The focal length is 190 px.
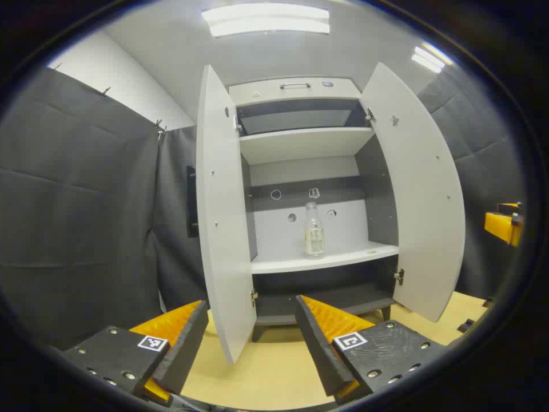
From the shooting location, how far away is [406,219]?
44.7cm

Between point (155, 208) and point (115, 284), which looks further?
point (155, 208)

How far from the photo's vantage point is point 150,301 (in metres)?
0.736

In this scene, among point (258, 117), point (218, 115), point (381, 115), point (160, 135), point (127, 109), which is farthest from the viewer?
point (160, 135)

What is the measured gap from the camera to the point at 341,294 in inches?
24.82

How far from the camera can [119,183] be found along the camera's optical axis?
2.468ft

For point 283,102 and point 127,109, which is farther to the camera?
point 127,109

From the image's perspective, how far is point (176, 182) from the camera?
1064 mm

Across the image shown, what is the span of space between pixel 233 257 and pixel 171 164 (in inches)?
42.34

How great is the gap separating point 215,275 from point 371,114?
0.714m

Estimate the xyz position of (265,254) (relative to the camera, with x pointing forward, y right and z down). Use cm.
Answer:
(80.2, -3.9, 24.8)

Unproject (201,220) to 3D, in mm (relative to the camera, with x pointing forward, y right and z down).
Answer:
(265, -112, 26)

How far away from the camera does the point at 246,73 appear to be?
207.1 cm

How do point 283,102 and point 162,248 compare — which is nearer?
point 283,102

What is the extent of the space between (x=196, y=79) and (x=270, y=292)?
3.149m

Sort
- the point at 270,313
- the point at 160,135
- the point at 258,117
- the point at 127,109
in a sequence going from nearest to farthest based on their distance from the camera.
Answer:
the point at 270,313 → the point at 258,117 → the point at 127,109 → the point at 160,135

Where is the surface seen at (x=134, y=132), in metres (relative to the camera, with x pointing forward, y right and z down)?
(0.900, -0.953, -0.602)

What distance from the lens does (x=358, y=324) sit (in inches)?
3.61

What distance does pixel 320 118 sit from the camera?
0.716 metres

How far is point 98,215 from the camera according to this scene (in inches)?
22.73

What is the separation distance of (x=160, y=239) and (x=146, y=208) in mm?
249

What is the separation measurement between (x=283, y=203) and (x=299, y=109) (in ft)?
1.543

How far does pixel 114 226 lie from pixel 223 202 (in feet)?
2.605
